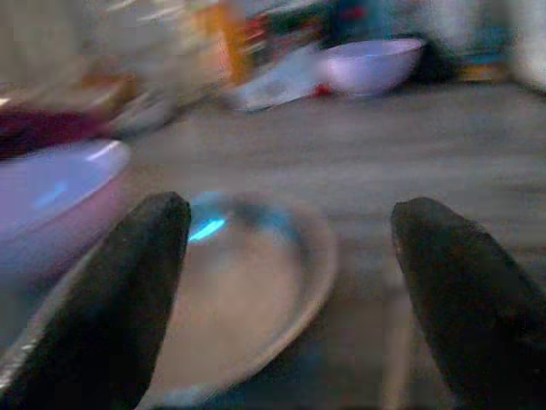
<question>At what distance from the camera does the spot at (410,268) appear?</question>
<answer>About 8.7 cm.</answer>
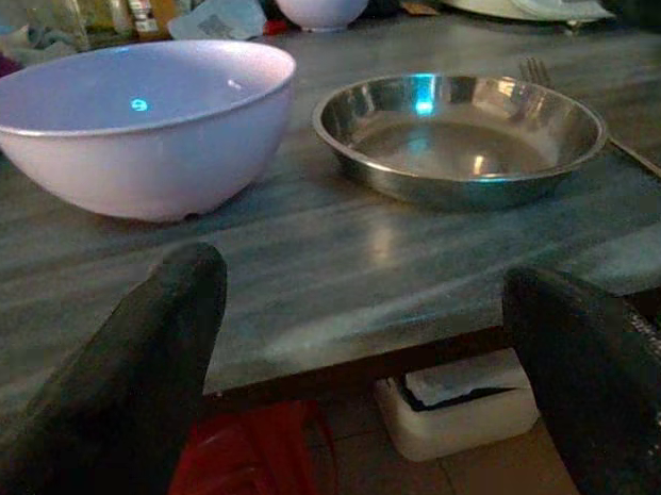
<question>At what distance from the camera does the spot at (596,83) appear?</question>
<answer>About 33.5 cm.</answer>
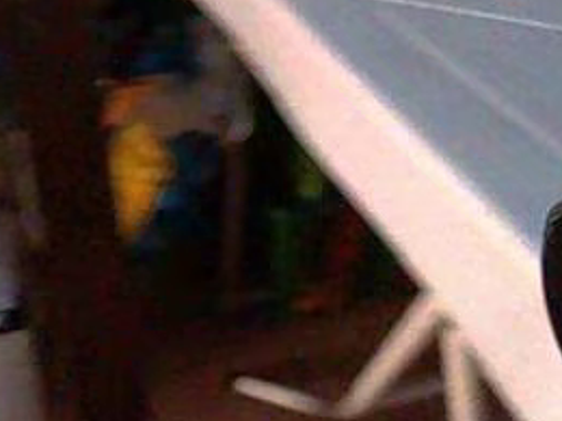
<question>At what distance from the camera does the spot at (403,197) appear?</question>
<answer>About 24.4 cm.</answer>
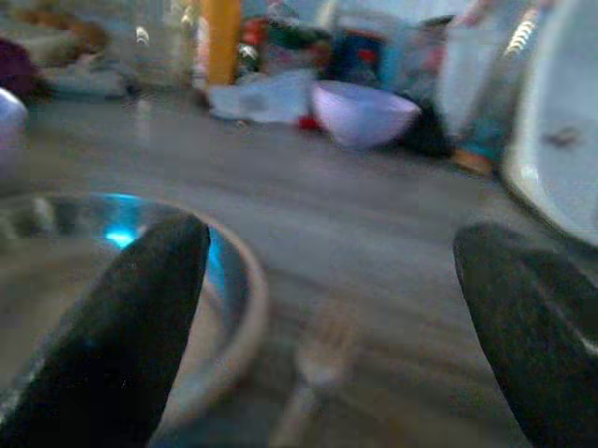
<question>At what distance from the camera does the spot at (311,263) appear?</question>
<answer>About 23.6 cm.</answer>
